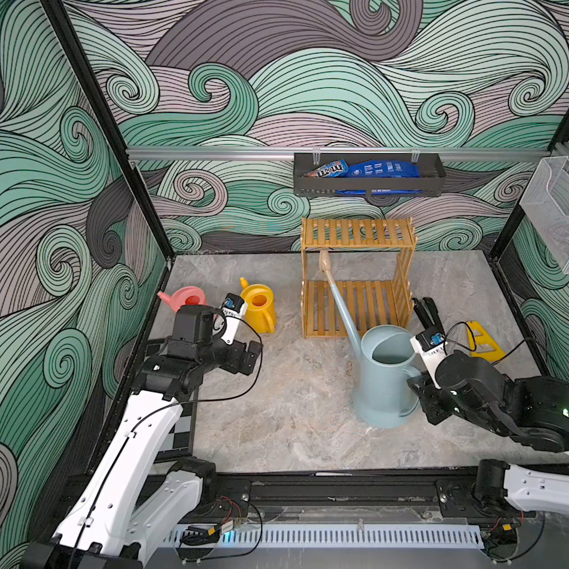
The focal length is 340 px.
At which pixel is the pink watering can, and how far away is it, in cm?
(188, 295), 96.9 cm
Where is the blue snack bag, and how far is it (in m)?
(383, 168), 0.934 m
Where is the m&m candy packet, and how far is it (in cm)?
(339, 169), 93.2 cm
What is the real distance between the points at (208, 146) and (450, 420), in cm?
97.5
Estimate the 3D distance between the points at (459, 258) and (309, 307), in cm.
57.9
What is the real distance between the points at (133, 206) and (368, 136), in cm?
73.5
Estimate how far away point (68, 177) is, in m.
0.780
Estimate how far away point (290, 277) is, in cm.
116.9
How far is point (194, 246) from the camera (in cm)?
125.6
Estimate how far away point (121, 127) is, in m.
0.925
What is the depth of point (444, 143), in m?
0.969
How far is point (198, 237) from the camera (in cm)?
123.3
